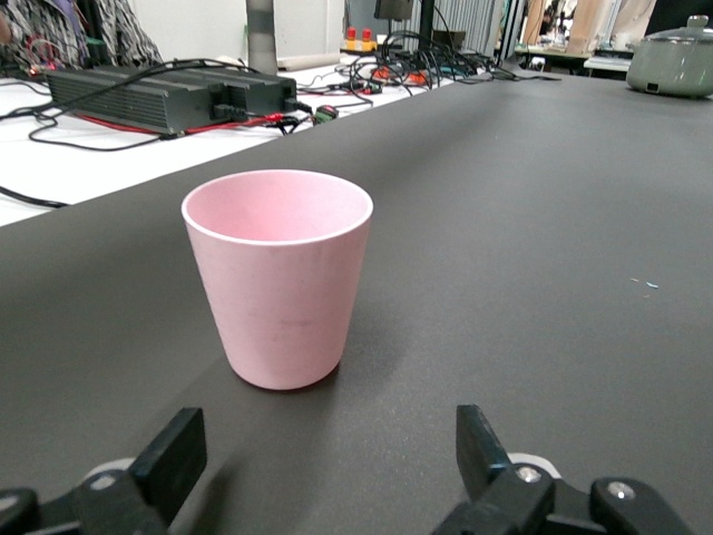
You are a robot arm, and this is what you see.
the pink cup target offset from the gripper tips - left by 1.4 centimetres, then up by 5.2 centimetres, then forward by 0.2 centimetres
